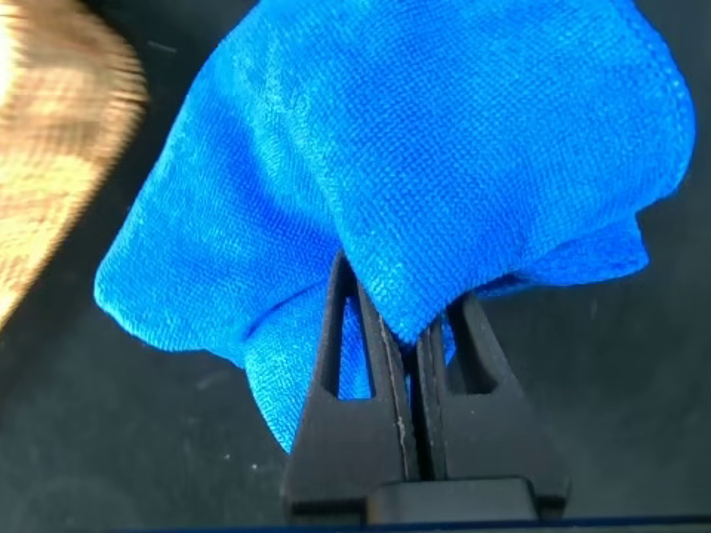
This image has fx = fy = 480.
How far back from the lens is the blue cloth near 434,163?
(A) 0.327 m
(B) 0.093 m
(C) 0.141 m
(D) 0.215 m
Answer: (B)
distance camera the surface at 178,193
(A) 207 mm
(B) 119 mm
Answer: (B)
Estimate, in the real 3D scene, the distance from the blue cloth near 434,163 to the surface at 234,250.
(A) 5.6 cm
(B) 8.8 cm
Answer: (A)
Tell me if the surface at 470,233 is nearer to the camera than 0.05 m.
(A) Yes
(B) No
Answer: (B)
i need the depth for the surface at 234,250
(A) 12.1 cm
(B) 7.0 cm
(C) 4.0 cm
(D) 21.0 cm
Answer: (A)
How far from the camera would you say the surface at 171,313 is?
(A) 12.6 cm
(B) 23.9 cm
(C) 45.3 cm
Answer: (A)
